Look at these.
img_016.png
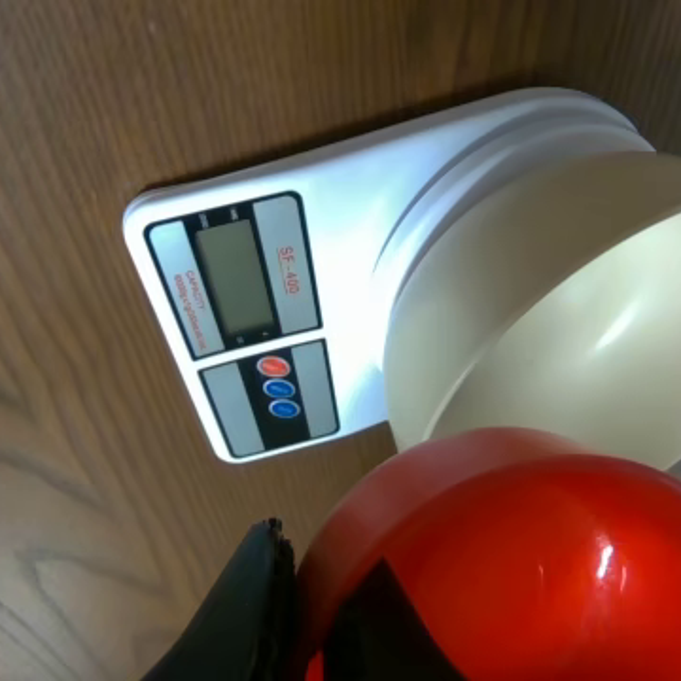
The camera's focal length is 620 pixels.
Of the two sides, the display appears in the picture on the left.
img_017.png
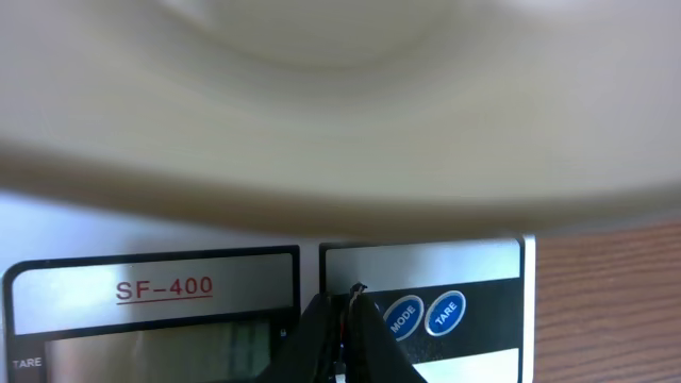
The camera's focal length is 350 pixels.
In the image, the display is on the left.
